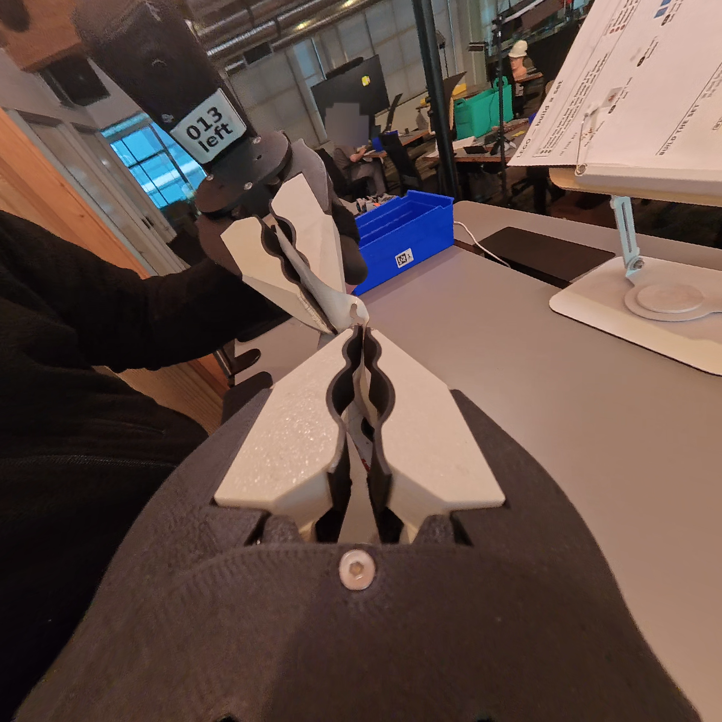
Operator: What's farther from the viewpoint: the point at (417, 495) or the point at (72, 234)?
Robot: Measured from the camera, the farther of the point at (417, 495) and the point at (72, 234) is the point at (72, 234).
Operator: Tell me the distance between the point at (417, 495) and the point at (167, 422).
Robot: In the real scene, the point at (417, 495) and the point at (167, 422) are separated by 338 millimetres, point to point.
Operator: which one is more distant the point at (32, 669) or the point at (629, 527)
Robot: Looking at the point at (32, 669) and the point at (629, 527), the one further back is the point at (629, 527).
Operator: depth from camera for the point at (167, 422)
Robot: The point at (167, 422) sits 322 millimetres from the camera.
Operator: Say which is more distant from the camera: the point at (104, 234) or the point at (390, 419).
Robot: Looking at the point at (104, 234) and the point at (390, 419), the one further back is the point at (104, 234).
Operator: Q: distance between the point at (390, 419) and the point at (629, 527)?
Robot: Between the point at (390, 419) and the point at (629, 527), the distance is 297 millimetres.
